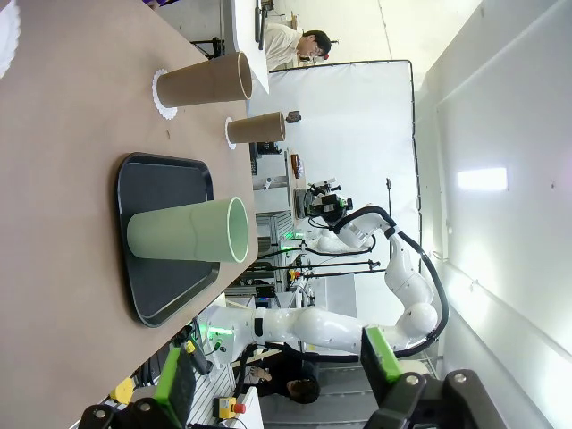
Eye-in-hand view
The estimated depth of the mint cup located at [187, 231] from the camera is 39.3 centimeters.
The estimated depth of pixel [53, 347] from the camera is 26.4 centimeters.
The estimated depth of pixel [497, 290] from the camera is 251.3 centimeters.
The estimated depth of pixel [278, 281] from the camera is 260.1 centimeters.
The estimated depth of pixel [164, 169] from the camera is 53.5 centimeters.
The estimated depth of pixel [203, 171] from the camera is 69.7 centimeters.
